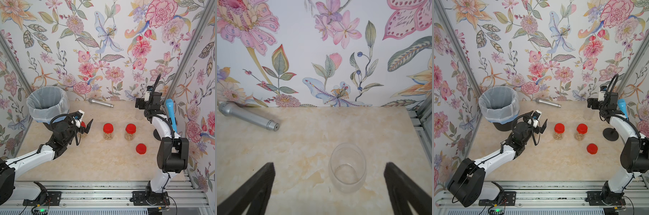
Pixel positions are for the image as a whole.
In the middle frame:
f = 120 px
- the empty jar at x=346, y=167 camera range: 31 cm.
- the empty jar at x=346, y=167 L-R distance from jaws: 4 cm to the right.
